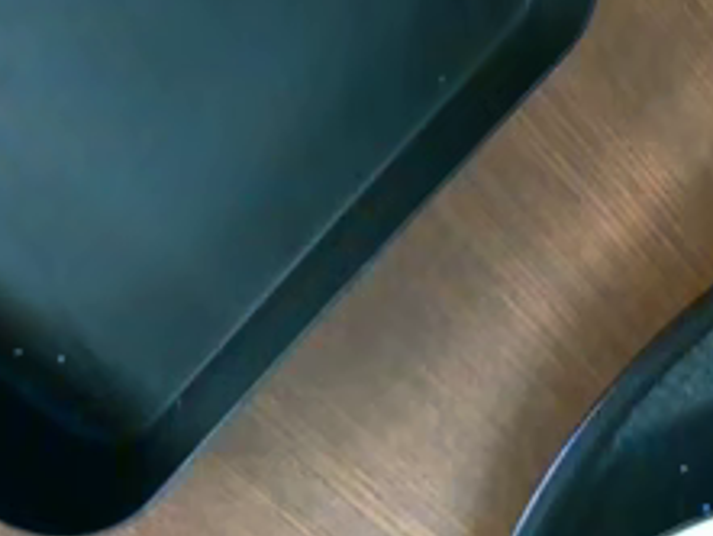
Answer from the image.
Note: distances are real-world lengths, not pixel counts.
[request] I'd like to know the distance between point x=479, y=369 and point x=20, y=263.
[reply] Roughly 11.6 centimeters.
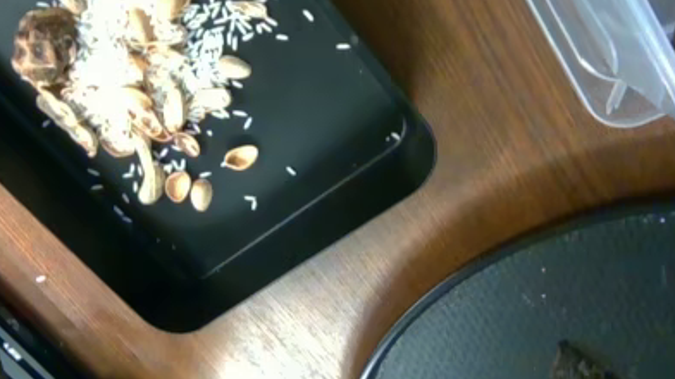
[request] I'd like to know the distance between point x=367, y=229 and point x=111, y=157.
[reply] Roughly 15.1 centimeters.
